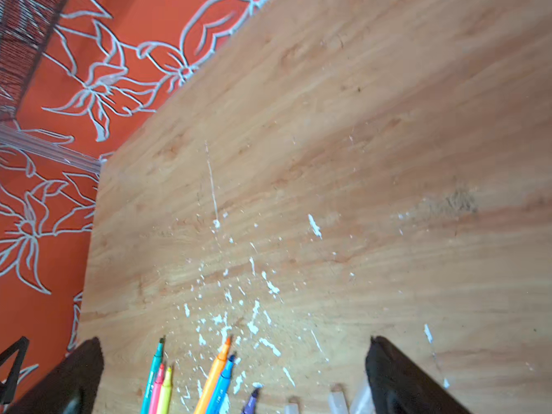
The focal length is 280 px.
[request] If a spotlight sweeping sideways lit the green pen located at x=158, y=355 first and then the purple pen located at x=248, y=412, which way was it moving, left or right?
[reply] Right.
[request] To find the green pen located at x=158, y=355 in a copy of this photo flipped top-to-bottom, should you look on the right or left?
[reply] Left.
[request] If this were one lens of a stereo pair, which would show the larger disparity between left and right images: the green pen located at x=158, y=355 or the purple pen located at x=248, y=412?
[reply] The purple pen.
